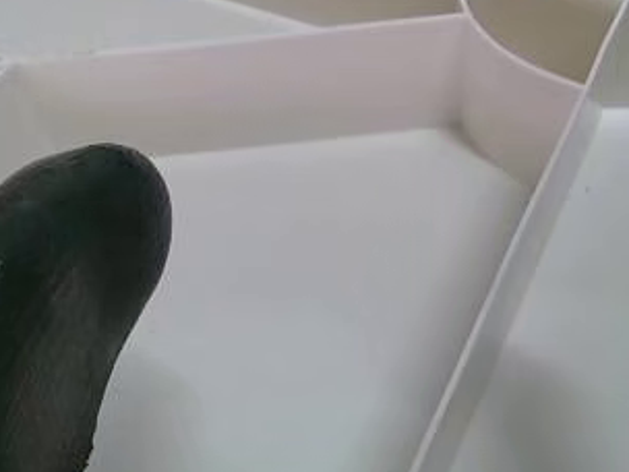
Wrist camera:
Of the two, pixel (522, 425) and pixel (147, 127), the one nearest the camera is pixel (522, 425).
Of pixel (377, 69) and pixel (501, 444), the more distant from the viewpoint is pixel (377, 69).
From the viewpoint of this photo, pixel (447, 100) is 18.9 cm away.
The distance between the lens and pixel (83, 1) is 23.2 cm.
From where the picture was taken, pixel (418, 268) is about 17.2 cm away.
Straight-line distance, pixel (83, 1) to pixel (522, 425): 16.4 cm.
